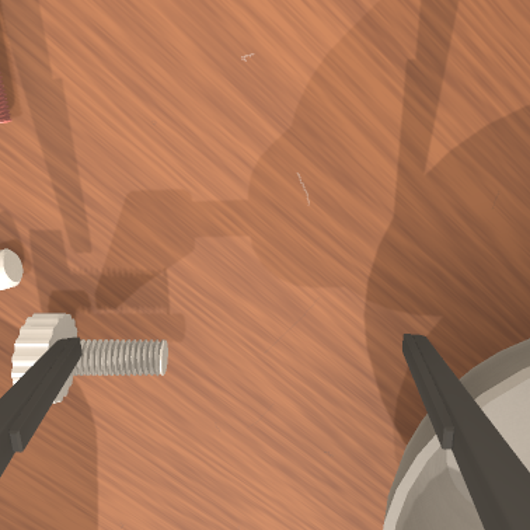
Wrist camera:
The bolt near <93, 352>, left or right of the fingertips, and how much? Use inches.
1.6in left
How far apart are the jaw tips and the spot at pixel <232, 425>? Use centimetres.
about 4.6cm
